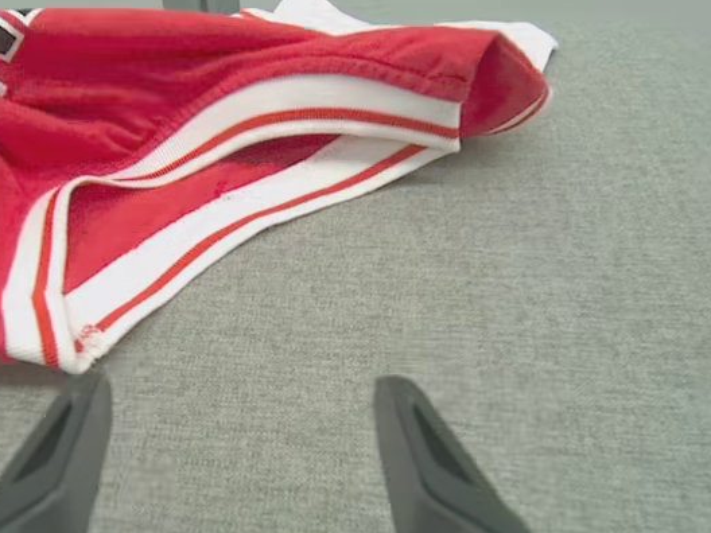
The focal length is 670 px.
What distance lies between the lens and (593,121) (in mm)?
271

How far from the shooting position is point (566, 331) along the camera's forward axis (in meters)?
0.19

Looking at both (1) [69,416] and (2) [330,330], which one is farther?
(2) [330,330]

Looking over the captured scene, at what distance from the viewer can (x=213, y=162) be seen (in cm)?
22.6

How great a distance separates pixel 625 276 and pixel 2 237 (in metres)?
0.18

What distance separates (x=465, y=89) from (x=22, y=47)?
14.0cm

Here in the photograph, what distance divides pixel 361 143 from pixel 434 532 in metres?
0.17

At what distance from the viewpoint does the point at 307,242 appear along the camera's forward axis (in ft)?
0.68

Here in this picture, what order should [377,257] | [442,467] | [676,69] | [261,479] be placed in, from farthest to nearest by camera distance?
1. [676,69]
2. [377,257]
3. [261,479]
4. [442,467]

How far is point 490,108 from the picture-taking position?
0.23 meters

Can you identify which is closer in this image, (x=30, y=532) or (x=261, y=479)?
(x=30, y=532)

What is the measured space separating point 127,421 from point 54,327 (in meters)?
0.03

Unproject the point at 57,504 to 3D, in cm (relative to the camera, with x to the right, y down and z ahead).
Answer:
(-3.6, 2.9, 7.4)

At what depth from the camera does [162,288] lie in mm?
187

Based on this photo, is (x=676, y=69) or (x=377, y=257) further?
(x=676, y=69)

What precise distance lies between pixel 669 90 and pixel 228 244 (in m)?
0.19

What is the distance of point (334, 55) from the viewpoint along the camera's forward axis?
21.4 centimetres

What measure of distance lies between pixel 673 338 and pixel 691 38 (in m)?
0.21

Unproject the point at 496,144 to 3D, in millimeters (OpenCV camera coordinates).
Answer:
(48, -42, 256)

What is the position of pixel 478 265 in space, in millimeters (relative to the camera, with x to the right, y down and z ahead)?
(34, 0, 203)

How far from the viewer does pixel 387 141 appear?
0.24m

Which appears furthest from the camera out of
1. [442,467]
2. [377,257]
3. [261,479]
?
[377,257]

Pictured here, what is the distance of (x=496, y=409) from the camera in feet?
0.54
